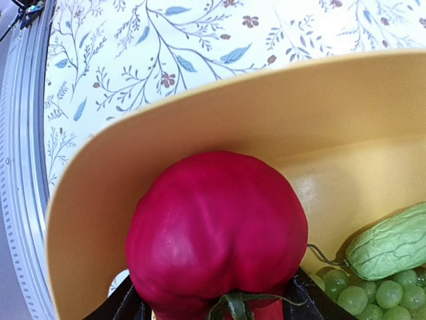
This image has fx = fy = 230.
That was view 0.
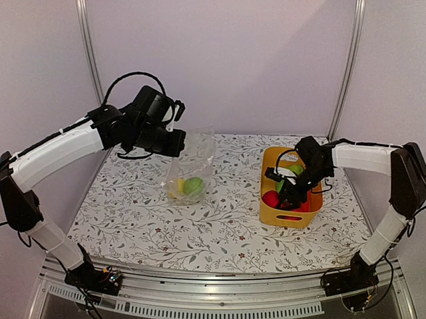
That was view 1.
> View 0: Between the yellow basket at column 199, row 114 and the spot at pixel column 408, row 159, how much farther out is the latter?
about 68 millimeters
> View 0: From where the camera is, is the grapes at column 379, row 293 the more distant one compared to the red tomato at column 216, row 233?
yes
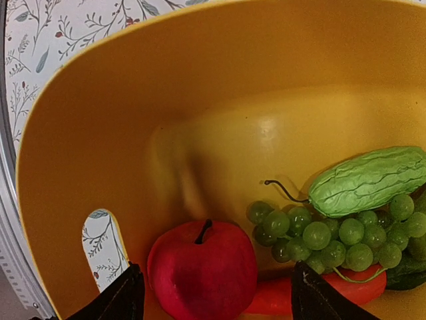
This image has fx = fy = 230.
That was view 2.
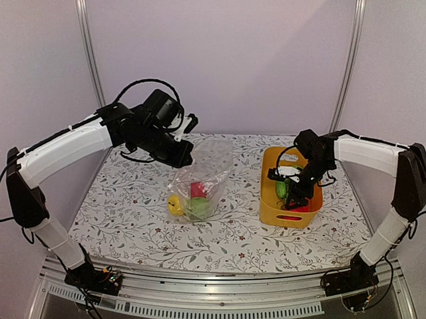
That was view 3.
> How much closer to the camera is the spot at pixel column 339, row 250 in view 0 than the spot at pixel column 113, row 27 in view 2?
31 millimeters
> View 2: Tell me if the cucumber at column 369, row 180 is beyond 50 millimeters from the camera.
yes
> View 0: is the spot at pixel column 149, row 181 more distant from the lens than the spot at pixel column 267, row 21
no
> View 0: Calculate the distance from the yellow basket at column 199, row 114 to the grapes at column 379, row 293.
about 147 millimeters
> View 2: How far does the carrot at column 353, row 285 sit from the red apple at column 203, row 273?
about 121 millimeters
